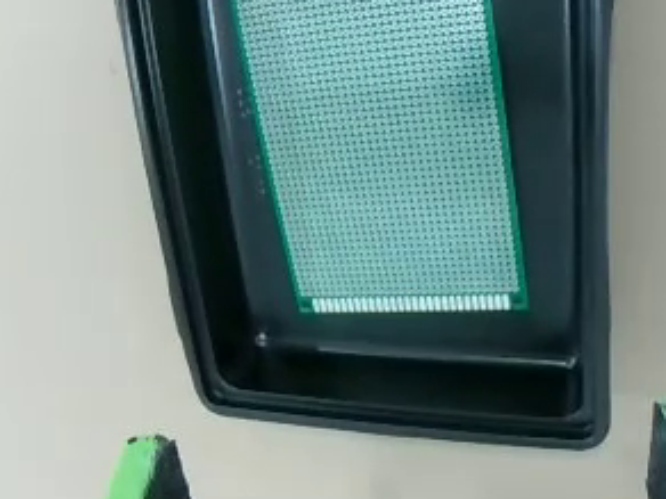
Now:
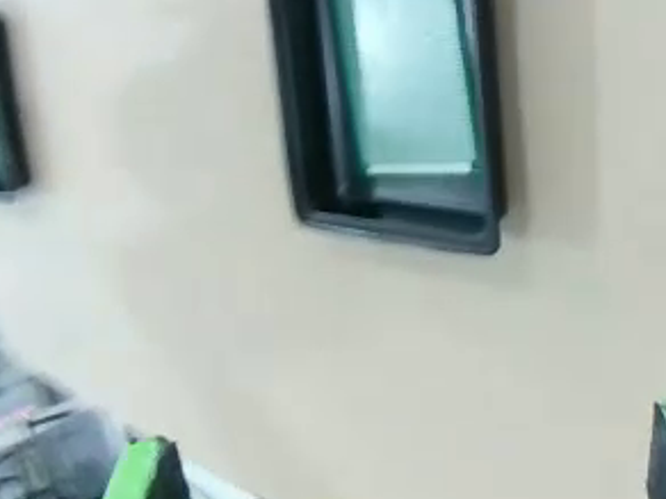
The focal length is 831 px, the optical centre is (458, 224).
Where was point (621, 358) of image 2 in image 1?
out of view
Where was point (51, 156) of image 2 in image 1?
out of view
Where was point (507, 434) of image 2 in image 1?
out of view
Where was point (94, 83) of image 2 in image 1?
out of view
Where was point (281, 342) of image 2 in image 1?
out of view
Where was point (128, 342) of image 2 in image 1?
out of view
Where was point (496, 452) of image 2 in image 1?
out of view
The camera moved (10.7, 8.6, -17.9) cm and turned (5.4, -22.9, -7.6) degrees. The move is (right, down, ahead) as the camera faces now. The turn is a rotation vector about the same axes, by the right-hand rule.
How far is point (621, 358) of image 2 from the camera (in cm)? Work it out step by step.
In image 1: out of view, so can't triangulate
Depth by eye ≈ 39.0 cm
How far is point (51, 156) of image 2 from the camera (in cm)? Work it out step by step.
In image 1: out of view, so can't triangulate
Depth by eye ≈ 68.5 cm
